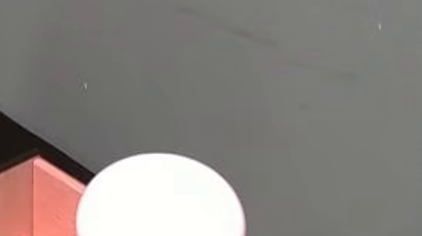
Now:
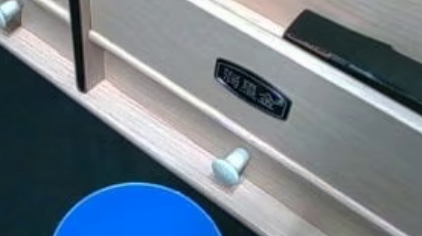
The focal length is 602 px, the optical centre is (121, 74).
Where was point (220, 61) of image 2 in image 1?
out of view
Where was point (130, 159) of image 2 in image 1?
out of view
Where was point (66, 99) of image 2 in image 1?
out of view
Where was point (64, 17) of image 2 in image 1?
out of view
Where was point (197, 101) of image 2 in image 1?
out of view
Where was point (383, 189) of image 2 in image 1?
out of view
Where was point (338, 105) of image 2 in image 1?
out of view
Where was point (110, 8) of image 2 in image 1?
out of view
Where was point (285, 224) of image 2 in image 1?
out of view
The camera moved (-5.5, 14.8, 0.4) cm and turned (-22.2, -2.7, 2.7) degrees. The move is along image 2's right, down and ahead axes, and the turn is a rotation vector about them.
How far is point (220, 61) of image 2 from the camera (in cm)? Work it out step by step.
In image 1: out of view, so can't triangulate
Depth by eye ≈ 20.6 cm
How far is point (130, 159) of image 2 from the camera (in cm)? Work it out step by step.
In image 1: out of view, so can't triangulate
Depth by eye ≈ 26.5 cm
